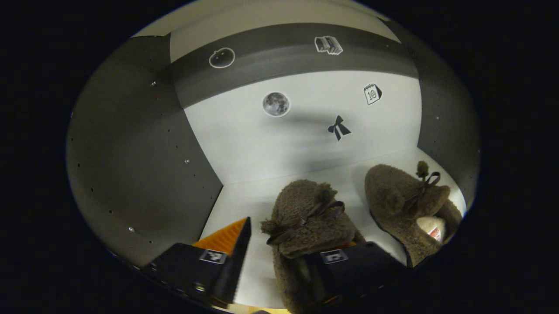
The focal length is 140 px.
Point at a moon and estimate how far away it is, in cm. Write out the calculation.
Position in the image: (276, 104)
Opposite edges: (262, 104), (290, 104)
Size in pixels = 290 - 262 = 28 px
Actual size ≈ 4.4 cm
Distance = focal length * actual size / size in pixels = 140 * 4.4 / 28 = 22.0 cm
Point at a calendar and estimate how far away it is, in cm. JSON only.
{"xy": [372, 94], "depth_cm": 19.3}
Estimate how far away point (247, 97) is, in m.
0.200
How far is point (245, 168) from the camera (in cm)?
28.5
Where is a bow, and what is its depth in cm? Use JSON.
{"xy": [338, 128], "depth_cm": 23.7}
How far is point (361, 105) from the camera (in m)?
0.209
